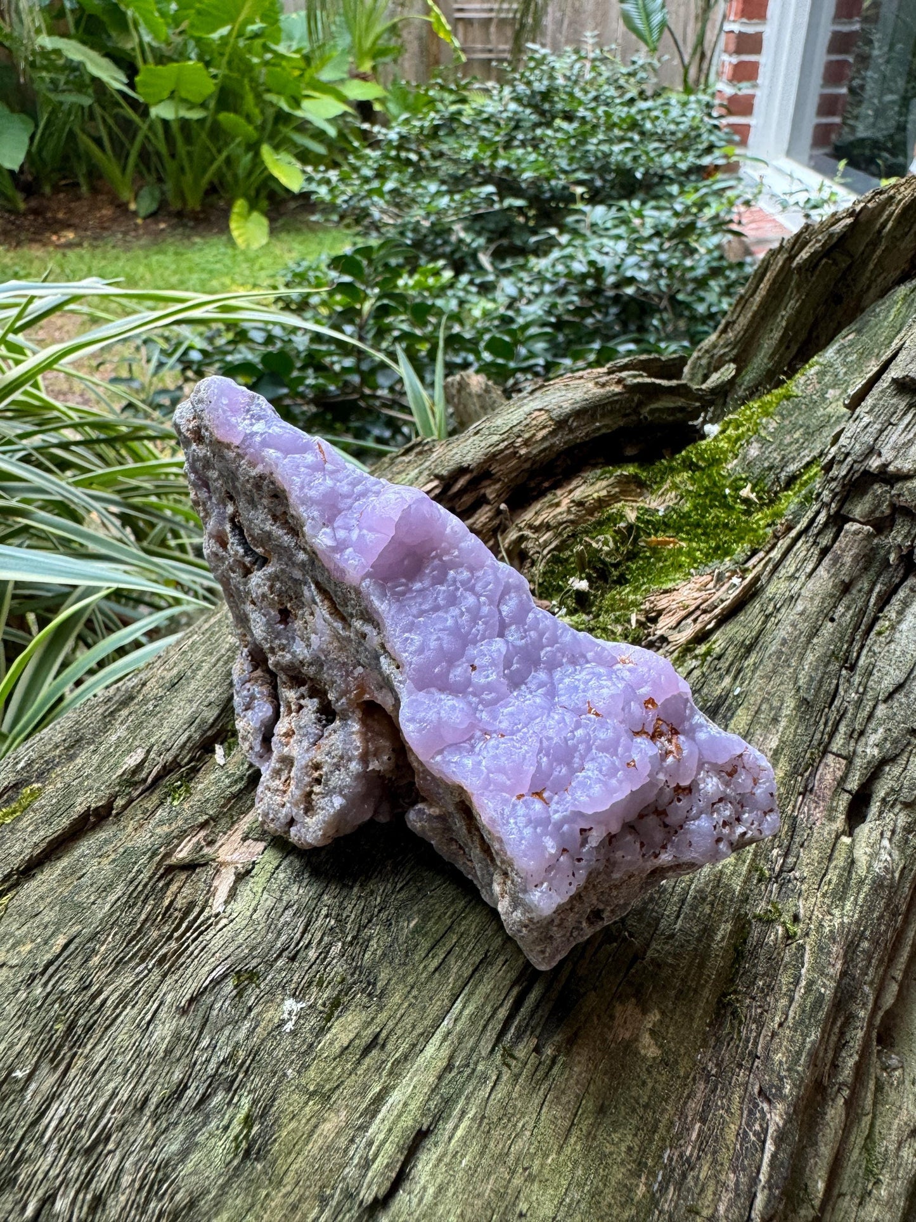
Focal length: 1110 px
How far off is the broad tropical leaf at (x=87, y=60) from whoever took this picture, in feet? 11.1 ft
